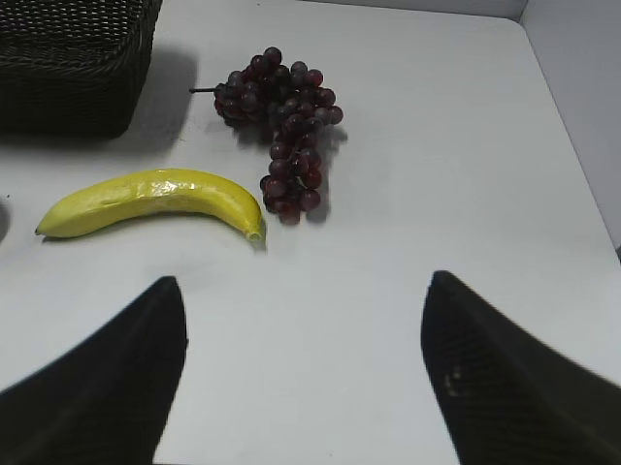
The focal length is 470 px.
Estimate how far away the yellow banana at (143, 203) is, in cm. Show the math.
True size: about 15.4 cm
Edges: (59, 202), (258, 205)
Size in the image = sqrt((258 - 59)^2 + (205 - 202)^2) = 199 px
Distance = focal length * true size / size in the image = 470 * 15.4 / 199 = 36.4 cm
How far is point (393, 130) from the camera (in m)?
0.491
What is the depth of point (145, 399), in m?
0.093
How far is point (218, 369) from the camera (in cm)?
32.6
